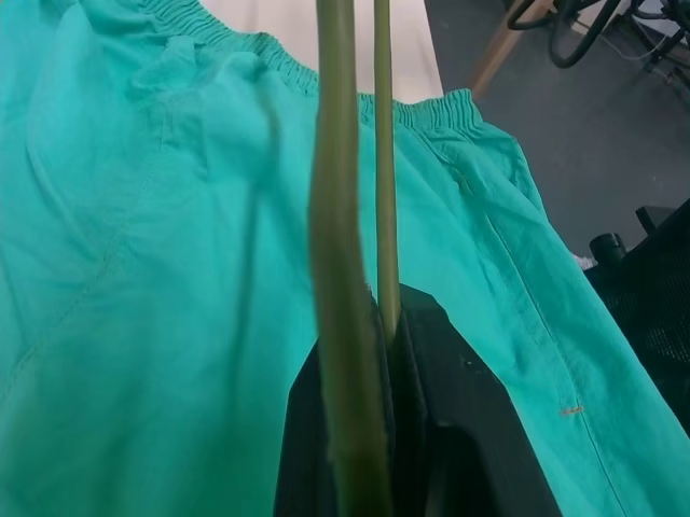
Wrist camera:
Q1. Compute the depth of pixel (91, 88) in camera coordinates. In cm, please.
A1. That's 19.3 cm.

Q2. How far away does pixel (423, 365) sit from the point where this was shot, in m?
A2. The camera is 0.065 m from pixel (423, 365).

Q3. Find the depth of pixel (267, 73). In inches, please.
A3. Estimated at 8.9 in.

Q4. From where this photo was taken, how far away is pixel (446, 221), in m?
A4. Roughly 0.223 m from the viewpoint.

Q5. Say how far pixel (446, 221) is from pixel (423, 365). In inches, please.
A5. It's about 6.6 in.

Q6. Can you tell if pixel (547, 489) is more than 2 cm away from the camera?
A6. yes

